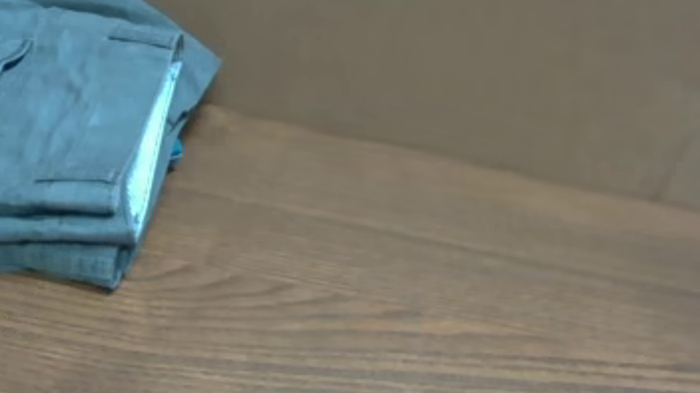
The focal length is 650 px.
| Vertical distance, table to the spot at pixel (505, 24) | 5.2 in. |
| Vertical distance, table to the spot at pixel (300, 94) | 1.2 in. |
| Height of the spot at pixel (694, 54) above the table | 5.7 in. |
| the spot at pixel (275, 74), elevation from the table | 1.7 in. |
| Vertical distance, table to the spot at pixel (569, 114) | 2.7 in. |
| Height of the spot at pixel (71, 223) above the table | 1.4 in. |
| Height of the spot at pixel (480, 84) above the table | 3.0 in. |
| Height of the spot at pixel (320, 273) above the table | 0.0 in. |
